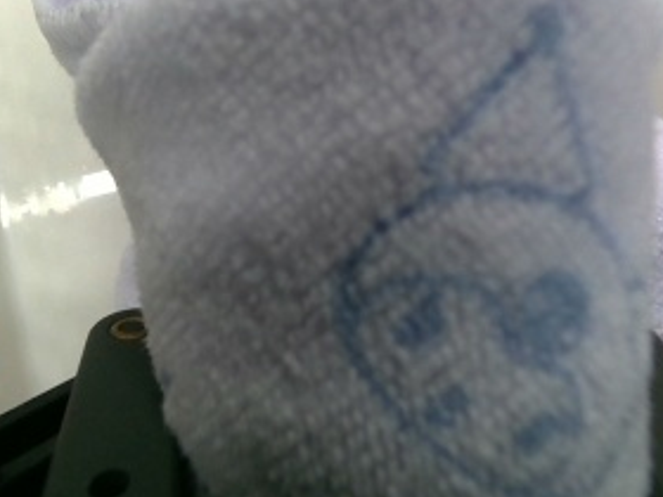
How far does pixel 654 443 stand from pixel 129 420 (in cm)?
6.5

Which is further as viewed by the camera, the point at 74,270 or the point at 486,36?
the point at 74,270

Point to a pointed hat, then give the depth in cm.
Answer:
(484, 297), 5.3 cm

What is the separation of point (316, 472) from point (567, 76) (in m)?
0.048

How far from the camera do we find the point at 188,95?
54 millimetres

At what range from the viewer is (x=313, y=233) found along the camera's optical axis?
0.173 ft

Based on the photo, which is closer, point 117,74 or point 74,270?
point 117,74

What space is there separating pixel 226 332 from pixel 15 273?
116mm

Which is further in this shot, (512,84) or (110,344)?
(110,344)

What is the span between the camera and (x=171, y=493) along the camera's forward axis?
55 mm

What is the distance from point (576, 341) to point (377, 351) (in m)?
0.020

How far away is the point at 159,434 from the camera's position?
6.3 centimetres

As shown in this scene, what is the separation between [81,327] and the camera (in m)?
0.143

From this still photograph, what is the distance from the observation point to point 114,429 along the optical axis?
6.3 cm

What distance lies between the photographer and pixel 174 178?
0.185 feet

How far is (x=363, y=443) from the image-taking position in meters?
0.054

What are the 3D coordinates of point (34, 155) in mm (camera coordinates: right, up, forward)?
(-87, 27, 142)

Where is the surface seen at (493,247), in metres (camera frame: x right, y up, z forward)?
(0.016, 0.000, 0.053)
